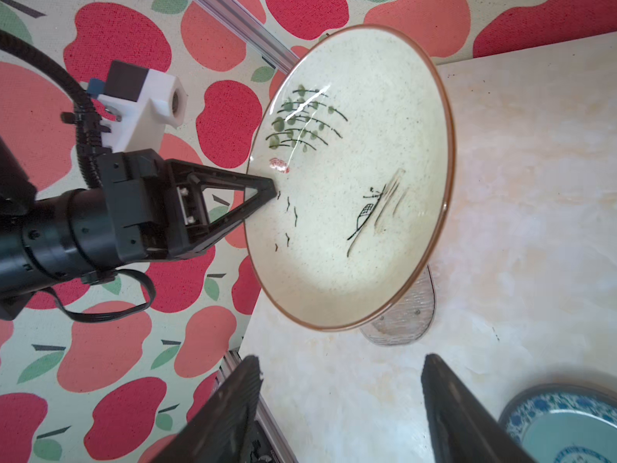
1. Is the gripper currently to the right of the plant drawing at [292, 121], so that it must move left?
Yes.
2. How far ahead of your fingertips is the plant drawing at [292, 121], counting only the way the gripper faces?
6.5 inches.
